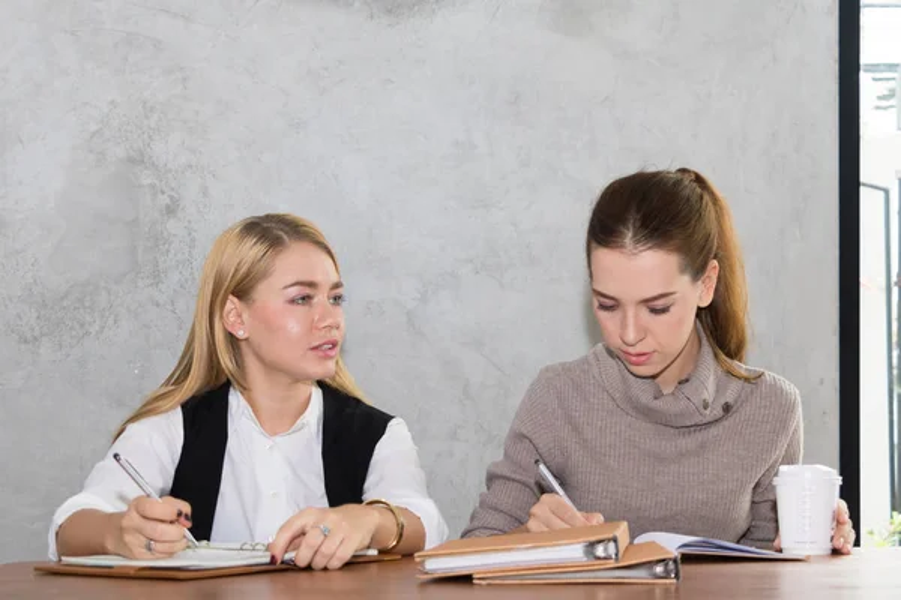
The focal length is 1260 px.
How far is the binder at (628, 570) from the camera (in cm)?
141.4
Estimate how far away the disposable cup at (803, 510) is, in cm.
179.2
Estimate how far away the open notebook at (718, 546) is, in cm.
164.8
